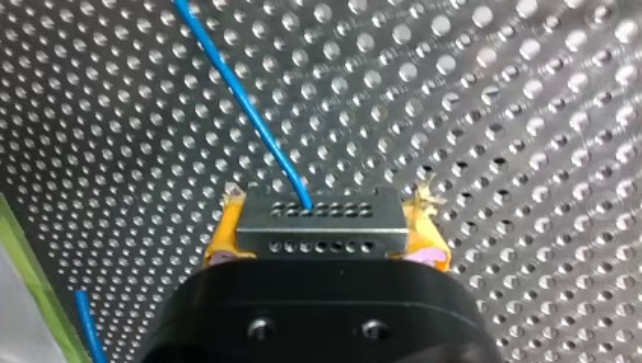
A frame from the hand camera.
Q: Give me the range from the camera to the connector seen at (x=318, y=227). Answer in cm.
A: 11.1 centimeters
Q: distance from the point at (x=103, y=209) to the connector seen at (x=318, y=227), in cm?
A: 33.0 centimeters
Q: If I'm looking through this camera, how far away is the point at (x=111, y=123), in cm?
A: 33.9 centimeters
